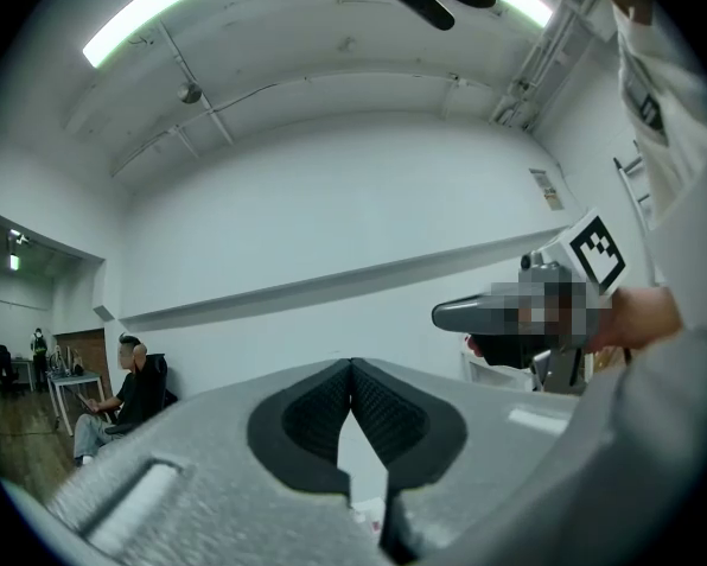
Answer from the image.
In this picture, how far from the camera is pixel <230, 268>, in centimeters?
~111.8 cm
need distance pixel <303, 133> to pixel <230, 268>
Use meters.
~1.366 m
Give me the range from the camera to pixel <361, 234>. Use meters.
~1.152 m
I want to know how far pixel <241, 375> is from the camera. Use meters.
~1.130 m
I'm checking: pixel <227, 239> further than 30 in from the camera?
yes
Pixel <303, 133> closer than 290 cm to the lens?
yes
